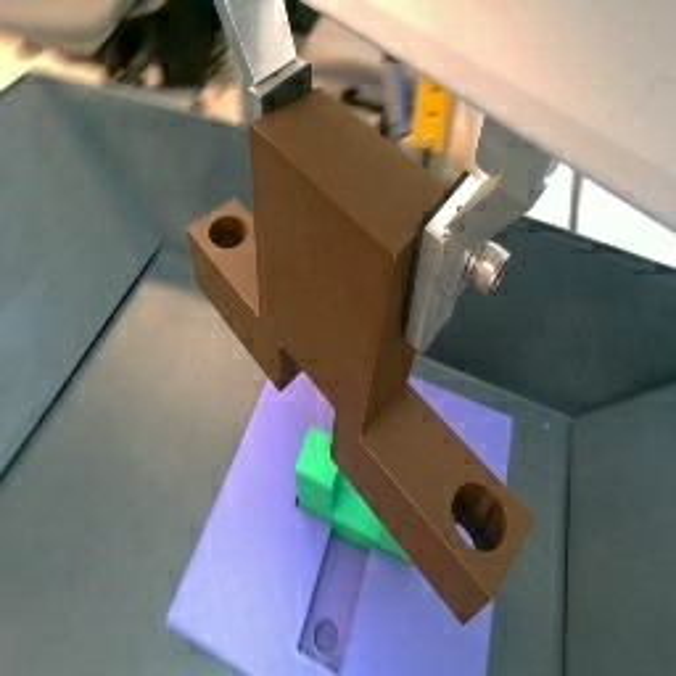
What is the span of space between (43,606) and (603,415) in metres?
0.548

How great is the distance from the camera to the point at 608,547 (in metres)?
0.355

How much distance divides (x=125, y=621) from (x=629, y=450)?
472mm

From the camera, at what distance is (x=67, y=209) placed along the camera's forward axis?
490 mm

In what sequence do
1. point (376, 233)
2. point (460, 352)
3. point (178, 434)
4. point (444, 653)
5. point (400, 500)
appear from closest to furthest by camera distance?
point (376, 233), point (400, 500), point (444, 653), point (178, 434), point (460, 352)

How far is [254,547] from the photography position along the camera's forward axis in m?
0.331

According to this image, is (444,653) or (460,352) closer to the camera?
(444,653)

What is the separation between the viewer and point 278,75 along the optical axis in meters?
0.136

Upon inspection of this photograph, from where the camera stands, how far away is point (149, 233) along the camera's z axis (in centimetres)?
55.2

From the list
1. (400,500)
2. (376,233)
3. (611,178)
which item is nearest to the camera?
(611,178)

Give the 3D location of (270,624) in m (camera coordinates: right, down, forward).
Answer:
(-0.045, 0.161, 0.306)

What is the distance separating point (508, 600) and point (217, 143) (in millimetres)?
449

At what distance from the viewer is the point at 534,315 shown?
41.5cm

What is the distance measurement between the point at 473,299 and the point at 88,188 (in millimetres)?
472

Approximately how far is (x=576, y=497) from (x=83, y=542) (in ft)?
1.552

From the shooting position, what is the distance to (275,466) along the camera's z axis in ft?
1.192

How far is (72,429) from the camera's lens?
43.7 cm

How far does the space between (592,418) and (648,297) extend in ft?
0.361

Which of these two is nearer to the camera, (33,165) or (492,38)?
(492,38)

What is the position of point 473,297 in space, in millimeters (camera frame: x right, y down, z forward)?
(150, -32, 431)

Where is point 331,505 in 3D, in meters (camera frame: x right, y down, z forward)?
(0.001, 0.098, 0.321)

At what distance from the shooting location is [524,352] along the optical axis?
436 millimetres

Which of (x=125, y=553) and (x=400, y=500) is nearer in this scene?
(x=400, y=500)
